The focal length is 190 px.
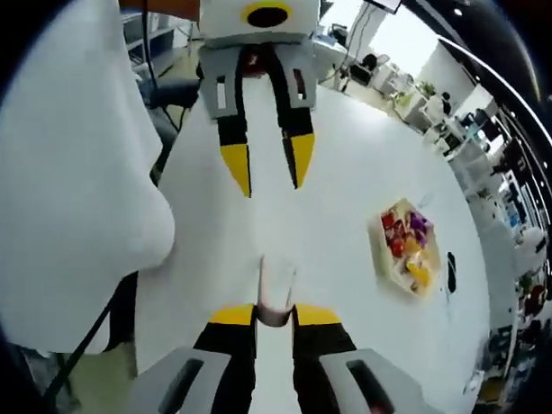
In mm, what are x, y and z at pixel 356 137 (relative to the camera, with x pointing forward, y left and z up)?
(459, -216, 191)

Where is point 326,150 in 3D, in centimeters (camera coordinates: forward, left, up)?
(38.8, -10.8, 12.2)

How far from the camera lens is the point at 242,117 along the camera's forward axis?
0.13 meters

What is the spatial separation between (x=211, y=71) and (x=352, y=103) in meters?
0.65

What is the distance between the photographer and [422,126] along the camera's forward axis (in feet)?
8.77

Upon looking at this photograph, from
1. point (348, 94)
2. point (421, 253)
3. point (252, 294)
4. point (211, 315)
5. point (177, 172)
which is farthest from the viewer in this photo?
point (348, 94)

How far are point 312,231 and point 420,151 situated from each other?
0.70 meters

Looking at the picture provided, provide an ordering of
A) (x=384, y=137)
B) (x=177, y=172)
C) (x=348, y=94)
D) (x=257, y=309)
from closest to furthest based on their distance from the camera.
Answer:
(x=257, y=309), (x=177, y=172), (x=384, y=137), (x=348, y=94)

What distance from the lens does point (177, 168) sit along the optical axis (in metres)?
0.28

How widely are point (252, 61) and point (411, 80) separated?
15.158 feet

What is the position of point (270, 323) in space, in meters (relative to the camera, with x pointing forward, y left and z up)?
(0.093, 0.003, -0.065)

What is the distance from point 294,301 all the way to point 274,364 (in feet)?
0.31

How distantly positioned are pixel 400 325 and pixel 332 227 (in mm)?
234

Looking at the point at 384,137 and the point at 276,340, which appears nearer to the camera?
the point at 276,340

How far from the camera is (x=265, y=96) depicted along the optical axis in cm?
44.1

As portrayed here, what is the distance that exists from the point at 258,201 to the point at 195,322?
19.3 centimetres

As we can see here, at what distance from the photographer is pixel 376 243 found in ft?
1.01

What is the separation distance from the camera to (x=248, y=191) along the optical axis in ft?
0.50

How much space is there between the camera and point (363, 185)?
37.0cm

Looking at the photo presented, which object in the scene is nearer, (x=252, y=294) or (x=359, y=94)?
(x=252, y=294)

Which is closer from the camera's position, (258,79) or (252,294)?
(252,294)

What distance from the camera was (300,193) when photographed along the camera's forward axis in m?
0.31

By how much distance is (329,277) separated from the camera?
25.7 cm
